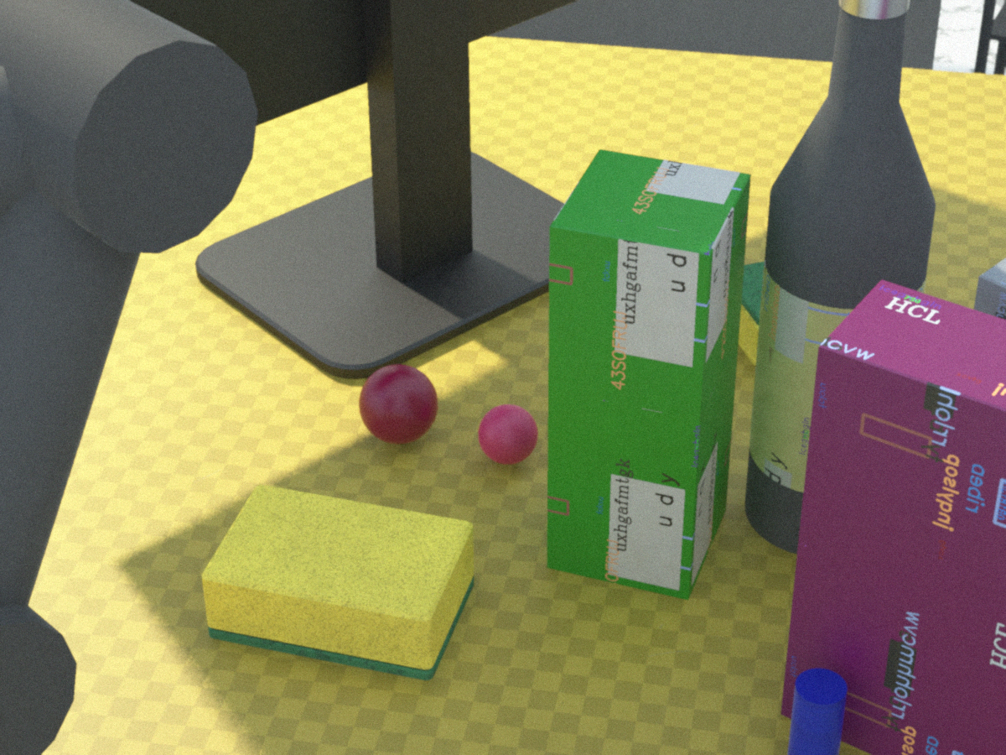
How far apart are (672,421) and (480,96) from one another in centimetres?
54.1

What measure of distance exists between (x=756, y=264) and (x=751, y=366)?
0.208 feet

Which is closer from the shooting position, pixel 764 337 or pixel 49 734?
pixel 49 734

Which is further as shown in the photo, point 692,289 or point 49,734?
point 692,289

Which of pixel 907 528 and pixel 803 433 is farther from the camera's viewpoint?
pixel 803 433

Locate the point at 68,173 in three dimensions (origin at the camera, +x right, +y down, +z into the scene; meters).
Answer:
(-0.143, -0.067, 0.662)

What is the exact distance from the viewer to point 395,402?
1.058 m

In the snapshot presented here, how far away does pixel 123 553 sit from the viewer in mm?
1014

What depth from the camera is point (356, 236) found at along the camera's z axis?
1241 millimetres

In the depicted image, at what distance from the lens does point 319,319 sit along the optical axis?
1167 mm

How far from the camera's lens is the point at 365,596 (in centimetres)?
92.7

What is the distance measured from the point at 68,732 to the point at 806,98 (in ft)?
2.403

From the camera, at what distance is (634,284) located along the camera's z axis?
888 mm

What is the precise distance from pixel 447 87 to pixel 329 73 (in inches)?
2.81

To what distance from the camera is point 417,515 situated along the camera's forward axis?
3.196 ft

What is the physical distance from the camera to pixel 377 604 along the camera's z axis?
922 mm

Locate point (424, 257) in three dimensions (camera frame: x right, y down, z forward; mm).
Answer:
(-47, -71, 1199)
